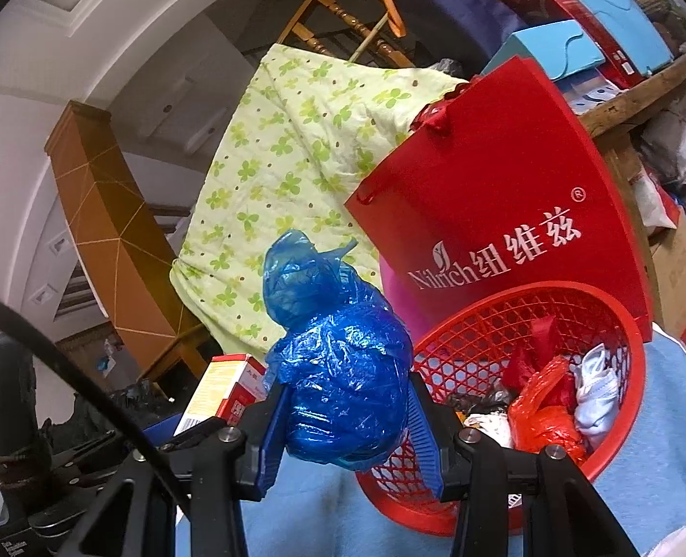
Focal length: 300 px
### I need to know: is the surface at (135, 351) over 830 mm from the camera?
A. No B. Yes
B.

### For the surface at (570, 424) and the surface at (347, 421), whose distance to the camera is larger?
A. the surface at (347, 421) B. the surface at (570, 424)
B.

### what depth is the surface at (312, 63) at
A. 2495 mm B. 1050 mm C. 1619 mm
B.

### From the surface at (476, 357), how far is the surface at (570, 424)?
A. 74 mm B. 162 mm
B.

### camera to the surface at (200, 95) distance pls
A. 577 mm B. 5165 mm C. 2487 mm D. 1198 mm
C.

### Roughly how far is the surface at (268, 535) from the surface at (312, 63) in the actual scene?
A. 981 mm B. 629 mm C. 404 mm D. 1529 mm
D.

### Checking: how far is the surface at (268, 535) from my camera right now?
A. 159 mm B. 78 mm C. 326 mm D. 666 mm
C.

### Give me the range from the camera to the surface at (476, 357).
A. 473 mm B. 308 mm C. 725 mm
B.

